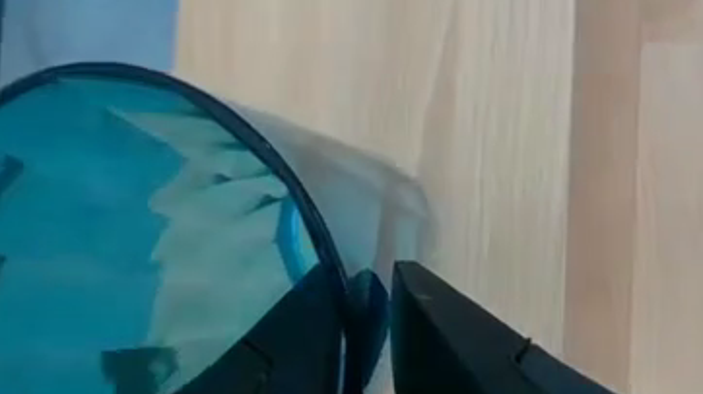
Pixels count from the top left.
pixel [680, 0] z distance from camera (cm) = 38.6
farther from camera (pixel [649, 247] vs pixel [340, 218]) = pixel [649, 247]
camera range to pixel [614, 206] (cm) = 39.2
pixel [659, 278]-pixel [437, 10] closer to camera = pixel [437, 10]
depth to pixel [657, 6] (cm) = 38.9
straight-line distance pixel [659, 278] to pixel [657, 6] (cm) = 16.4
